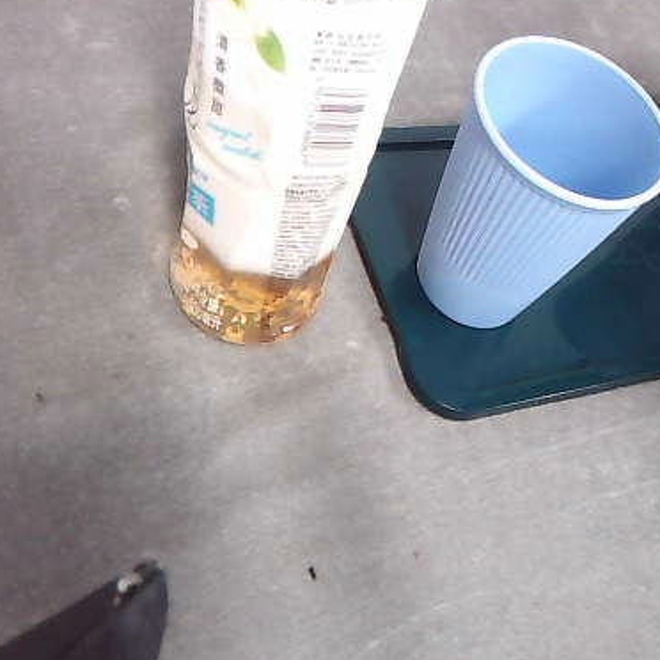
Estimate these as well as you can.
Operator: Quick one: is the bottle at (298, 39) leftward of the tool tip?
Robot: yep
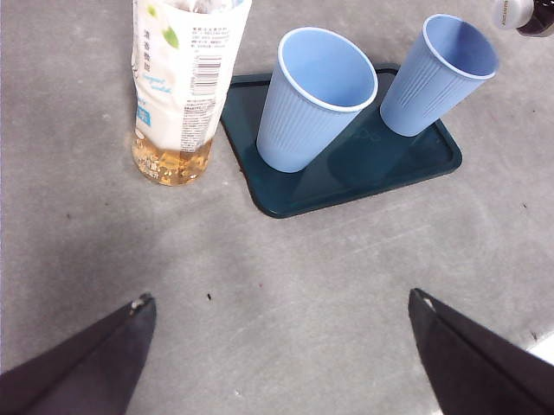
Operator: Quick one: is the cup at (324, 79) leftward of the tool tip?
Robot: nope
